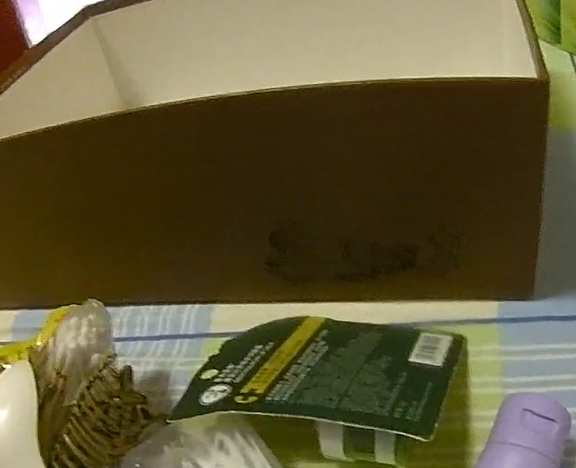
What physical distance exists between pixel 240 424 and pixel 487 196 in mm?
137

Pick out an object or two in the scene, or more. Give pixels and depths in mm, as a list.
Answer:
- green-black packet (324, 384): 228 mm
- brown open box (260, 194): 265 mm
- white spoon (6, 440): 230 mm

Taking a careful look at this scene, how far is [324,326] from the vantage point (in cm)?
28.2

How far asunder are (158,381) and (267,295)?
0.072m

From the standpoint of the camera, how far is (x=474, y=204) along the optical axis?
24.4 cm

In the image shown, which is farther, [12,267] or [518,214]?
[12,267]

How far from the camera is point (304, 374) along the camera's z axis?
0.785 feet

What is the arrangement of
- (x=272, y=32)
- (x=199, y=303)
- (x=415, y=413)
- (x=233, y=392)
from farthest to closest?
(x=272, y=32)
(x=199, y=303)
(x=233, y=392)
(x=415, y=413)

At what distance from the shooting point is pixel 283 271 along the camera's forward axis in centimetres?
29.5

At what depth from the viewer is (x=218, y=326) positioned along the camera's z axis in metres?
0.311

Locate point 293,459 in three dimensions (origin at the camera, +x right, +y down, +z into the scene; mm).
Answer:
(1, 94, 237)

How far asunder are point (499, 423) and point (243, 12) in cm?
37.9

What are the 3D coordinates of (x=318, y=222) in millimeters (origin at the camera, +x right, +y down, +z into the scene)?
(14, -5, 270)

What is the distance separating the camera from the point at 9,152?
27.8 cm

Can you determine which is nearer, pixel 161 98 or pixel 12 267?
pixel 12 267

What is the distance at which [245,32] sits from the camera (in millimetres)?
473

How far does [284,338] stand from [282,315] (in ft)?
0.098

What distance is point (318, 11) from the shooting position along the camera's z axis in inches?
17.68
